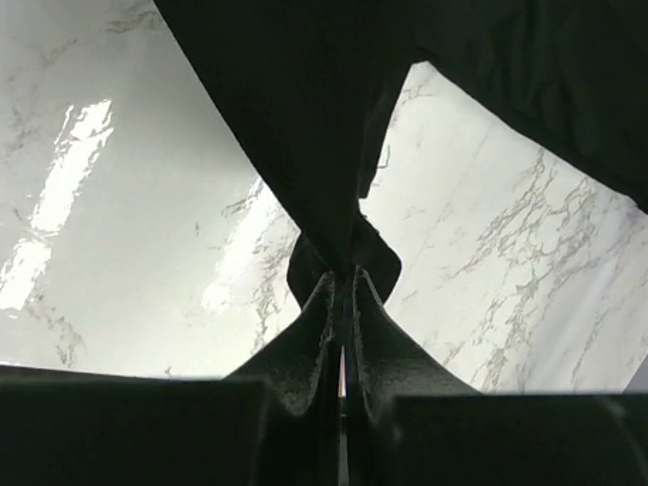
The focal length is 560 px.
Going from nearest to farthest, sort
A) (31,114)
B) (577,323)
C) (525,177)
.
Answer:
(31,114) → (525,177) → (577,323)

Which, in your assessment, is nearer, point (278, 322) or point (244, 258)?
point (244, 258)

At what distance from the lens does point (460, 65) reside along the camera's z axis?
0.29 m

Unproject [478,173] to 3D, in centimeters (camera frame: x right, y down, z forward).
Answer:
(9.7, -4.4, 34.4)

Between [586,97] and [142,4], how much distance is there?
29.7 cm

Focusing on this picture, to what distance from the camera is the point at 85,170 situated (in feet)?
0.70

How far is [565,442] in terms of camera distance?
0.03 meters

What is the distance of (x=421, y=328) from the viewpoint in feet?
1.26

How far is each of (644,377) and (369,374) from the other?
0.81 meters

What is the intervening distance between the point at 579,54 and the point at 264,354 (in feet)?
1.09

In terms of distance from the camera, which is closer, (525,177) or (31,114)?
(31,114)

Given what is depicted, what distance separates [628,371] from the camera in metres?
0.68

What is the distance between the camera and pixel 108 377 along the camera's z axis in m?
0.26

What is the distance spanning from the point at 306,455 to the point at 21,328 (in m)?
0.22

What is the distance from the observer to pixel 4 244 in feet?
0.69

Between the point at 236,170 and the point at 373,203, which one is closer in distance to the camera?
the point at 236,170

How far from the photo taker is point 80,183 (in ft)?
0.70

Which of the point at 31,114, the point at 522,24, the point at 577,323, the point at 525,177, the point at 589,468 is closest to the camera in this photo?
the point at 589,468

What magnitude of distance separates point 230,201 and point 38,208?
78 millimetres

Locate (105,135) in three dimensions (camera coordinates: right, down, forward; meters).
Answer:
(-0.082, -0.041, 0.211)

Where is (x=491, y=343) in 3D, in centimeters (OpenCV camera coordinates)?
(13.6, 8.1, 44.9)

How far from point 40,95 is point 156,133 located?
0.142 feet

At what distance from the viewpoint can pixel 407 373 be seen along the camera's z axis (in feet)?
0.27
